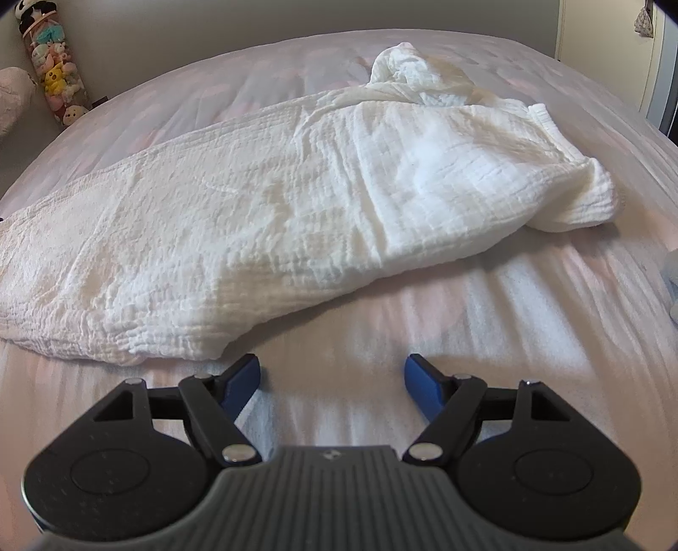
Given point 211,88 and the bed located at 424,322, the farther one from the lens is point 211,88.
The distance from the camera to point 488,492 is 1.7 inches.
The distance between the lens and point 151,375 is 6.5 inches.
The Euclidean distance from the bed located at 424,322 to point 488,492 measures 5.0 inches.
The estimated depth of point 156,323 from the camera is 6.3 inches.
